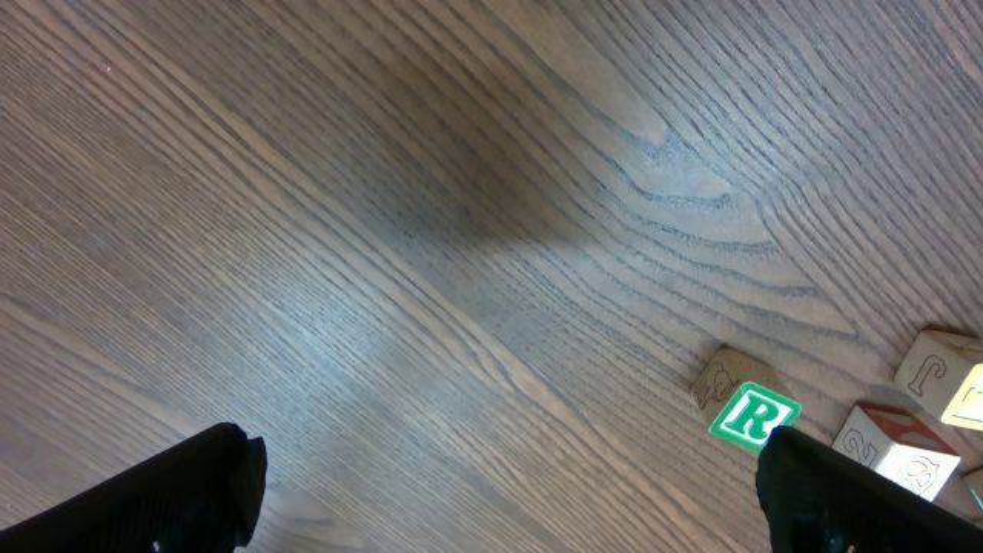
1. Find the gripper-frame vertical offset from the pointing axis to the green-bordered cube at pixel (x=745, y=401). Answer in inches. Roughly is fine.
Move 3 inches down.
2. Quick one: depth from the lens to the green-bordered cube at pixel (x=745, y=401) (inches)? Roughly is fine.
Estimated at 8 inches.
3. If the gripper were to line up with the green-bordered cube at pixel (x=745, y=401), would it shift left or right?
Confirmed: right.
